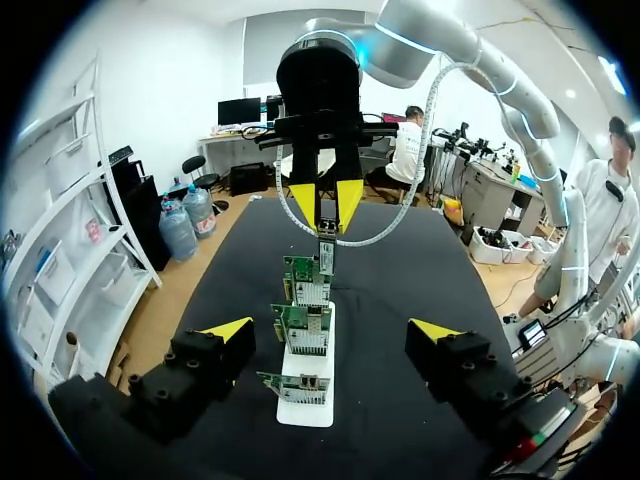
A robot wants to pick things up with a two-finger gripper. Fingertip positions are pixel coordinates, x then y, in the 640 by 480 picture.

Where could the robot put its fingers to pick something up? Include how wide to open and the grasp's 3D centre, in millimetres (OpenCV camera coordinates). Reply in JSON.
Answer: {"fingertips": [[294, 358], [299, 411]], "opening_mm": 54, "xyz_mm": [-30, 128, 160]}

